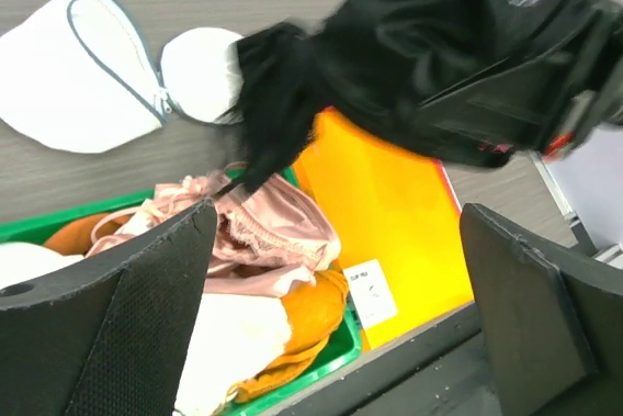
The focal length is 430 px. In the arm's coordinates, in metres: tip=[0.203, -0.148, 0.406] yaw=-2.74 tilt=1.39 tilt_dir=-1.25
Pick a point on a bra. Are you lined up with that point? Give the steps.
Bra: pixel (417, 66)
Spot straight below the gripper: (211, 319)
Offset right in the picture ≈ 0.063 m
Offset up in the picture ≈ 0.111 m
Picture right, in the arm's axes = (cos(yaw), sin(yaw)) = (cos(-2.74), sin(-2.74)) = (-0.920, -0.391)
Picture up, in the arm's axes = (-sin(yaw), cos(yaw)) = (0.391, -0.920)
Move = offset right × picture right + offset up × picture up = 0.063 × (-0.920, -0.391) + 0.111 × (0.391, -0.920) = (-0.015, -0.127) m
New position = tip + move = (0.203, -0.148) + (-0.015, -0.127) = (0.188, -0.275) m
Distance to move = √((-0.015)² + (-0.127)²) = 0.128 m
Lined up (within 0.02 m)? 0.128 ≥ 0.02, so no
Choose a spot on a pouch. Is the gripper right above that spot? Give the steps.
Pouch: pixel (77, 70)
Spot straight below the gripper: (211, 319)
Offset right in the picture ≈ -0.169 m
Offset up in the picture ≈ 0.234 m
Picture right, in the arm's axes = (cos(yaw), sin(yaw)) = (cos(-2.74), sin(-2.74)) = (-0.920, -0.391)
Picture up, in the arm's axes = (-sin(yaw), cos(yaw)) = (0.391, -0.920)
Move = offset right × picture right + offset up × picture up = -0.169 × (-0.920, -0.391) + 0.234 × (0.391, -0.920) = (0.247, -0.149) m
New position = tip + move = (0.203, -0.148) + (0.247, -0.149) = (0.450, -0.297) m
Distance to move = √(0.247² + (-0.149)²) = 0.288 m
Lined up (within 0.02 m)? 0.288 ≥ 0.02, so no
